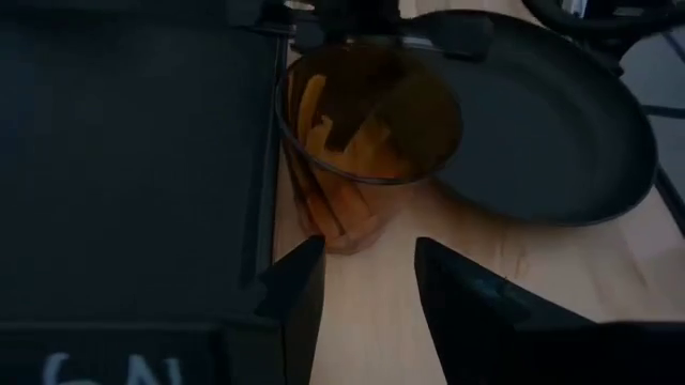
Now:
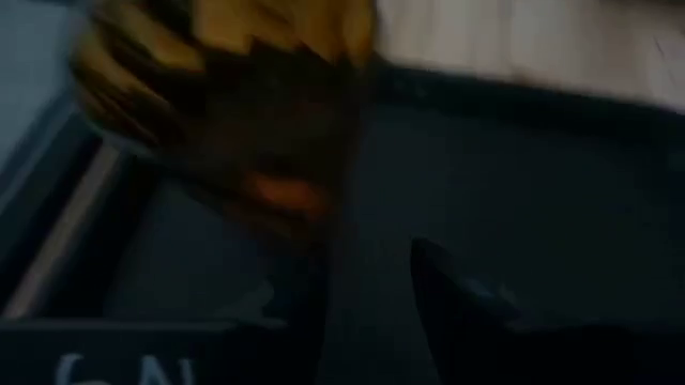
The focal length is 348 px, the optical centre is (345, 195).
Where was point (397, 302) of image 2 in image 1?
[53, 100]
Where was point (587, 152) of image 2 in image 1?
[203, 28]
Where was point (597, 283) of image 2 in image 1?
[188, 84]
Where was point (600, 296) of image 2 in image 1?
[188, 89]
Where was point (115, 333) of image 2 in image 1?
on the gripper
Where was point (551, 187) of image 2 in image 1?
[175, 45]
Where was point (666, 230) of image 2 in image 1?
[238, 59]
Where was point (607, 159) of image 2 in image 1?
[215, 31]
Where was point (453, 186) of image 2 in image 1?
[109, 47]
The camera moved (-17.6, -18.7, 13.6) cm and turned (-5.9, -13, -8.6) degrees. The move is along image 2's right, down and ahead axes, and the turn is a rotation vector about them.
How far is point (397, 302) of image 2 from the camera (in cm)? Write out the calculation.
In image 1: (53, 100)
Lens distortion: small
With the camera's turn undone = (53, 100) rotated by (5.9, 13, 8.6) degrees = (177, 43)
Disparity in y = 43 − 302 = -259 px
Pixels from centre = 43 − 195 = -152 px
Depth = (focal length × move down − pixels from centre × move ahead) / disparity = (348 × (-18.7) − (-152) × 13.6) / (-259) = (-6507.6 − (-2067.2)) / (-259) = -4440.4 / (-259) = 17.1 cm
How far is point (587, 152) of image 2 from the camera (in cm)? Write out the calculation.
In image 1: (203, 28)
Lens distortion: small
With the camera's turn undone = (203, 28) rotated by (5.9, 13, 8.6) degrees = (312, -21)
Disparity in x = 312 − 587 = -275 px
Pixels from centre = 312 − 345 = -33 px
Depth = (focal length × move right − pixels from centre × move ahead) / disparity = (348 × (-17.6) − (-33) × 13.6) / (-275) = (-6124.8 − (-448.8)) / (-275) = -5676 / (-275) = 20.6 cm
